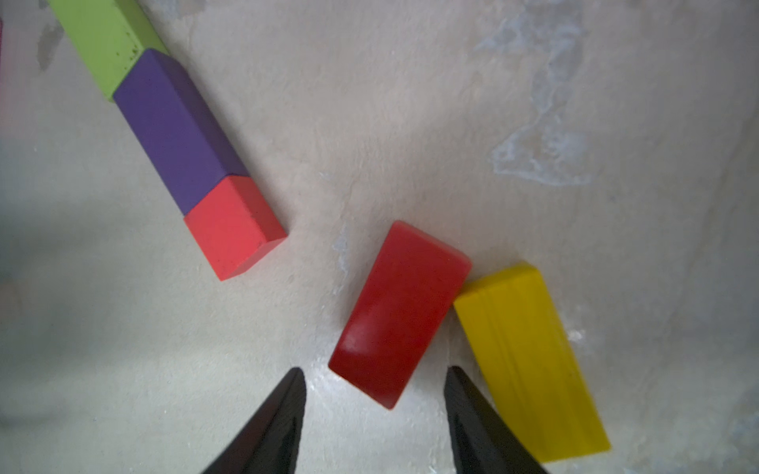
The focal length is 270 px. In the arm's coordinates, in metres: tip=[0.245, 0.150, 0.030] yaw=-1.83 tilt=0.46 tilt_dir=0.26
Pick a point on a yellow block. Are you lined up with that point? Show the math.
Yellow block: pixel (530, 360)
Where the gripper would land: (380, 378)
Error right in the picture: about 0.051 m
Error up in the picture: about 0.013 m
Picture right, in the arm's axes = (cos(yaw), sin(yaw)) = (cos(-1.83), sin(-1.83)) = (-0.256, -0.967)
Picture up, in the arm's axes = (-sin(yaw), cos(yaw)) = (0.967, -0.256)
Move = error right * picture right + error up * picture up = 0.051 * (-0.256, -0.967) + 0.013 * (0.967, -0.256) = (0.000, -0.053) m
Goal = tip + move = (0.245, 0.150) + (0.000, -0.053) = (0.245, 0.097) m
Length of the move = sqrt(0.000^2 + (-0.053)^2) = 0.053 m
Lined up (within 0.02 m)? 0.053 >= 0.02, so no
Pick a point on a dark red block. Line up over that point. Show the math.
Dark red block: pixel (401, 312)
Where the gripper would land: (380, 378)
Error right in the picture: about 0.008 m
Error up in the picture: about 0.025 m
Picture right, in the arm's axes = (cos(yaw), sin(yaw)) = (cos(-1.83), sin(-1.83)) = (-0.256, -0.967)
Picture up, in the arm's axes = (-sin(yaw), cos(yaw)) = (0.967, -0.256)
Move = error right * picture right + error up * picture up = 0.008 * (-0.256, -0.967) + 0.025 * (0.967, -0.256) = (0.022, -0.014) m
Goal = tip + move = (0.245, 0.150) + (0.022, -0.014) = (0.267, 0.136) m
Length of the move = sqrt(0.022^2 + (-0.014)^2) = 0.026 m
Lined up to begin with (within 0.02 m)? 0.026 >= 0.02, so no
